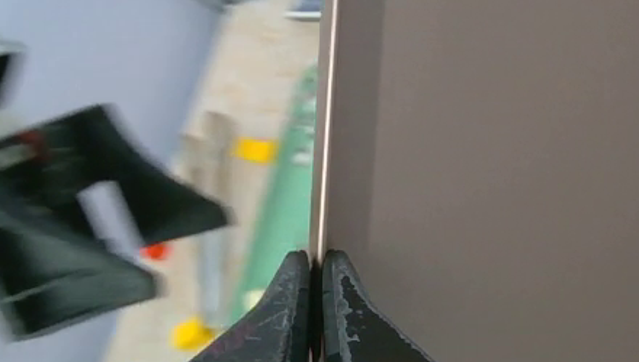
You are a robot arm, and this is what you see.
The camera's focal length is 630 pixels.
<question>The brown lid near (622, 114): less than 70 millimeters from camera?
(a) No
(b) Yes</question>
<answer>a</answer>
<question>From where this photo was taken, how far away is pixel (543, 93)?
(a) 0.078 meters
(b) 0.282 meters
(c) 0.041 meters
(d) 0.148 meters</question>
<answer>d</answer>
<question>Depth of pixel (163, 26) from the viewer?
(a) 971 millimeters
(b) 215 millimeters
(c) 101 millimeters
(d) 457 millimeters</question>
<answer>a</answer>
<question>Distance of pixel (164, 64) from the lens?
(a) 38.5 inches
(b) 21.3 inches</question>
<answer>a</answer>
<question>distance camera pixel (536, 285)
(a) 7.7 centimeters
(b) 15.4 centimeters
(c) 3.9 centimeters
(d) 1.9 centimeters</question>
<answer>b</answer>
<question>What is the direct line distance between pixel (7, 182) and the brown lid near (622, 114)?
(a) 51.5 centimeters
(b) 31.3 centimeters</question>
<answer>b</answer>
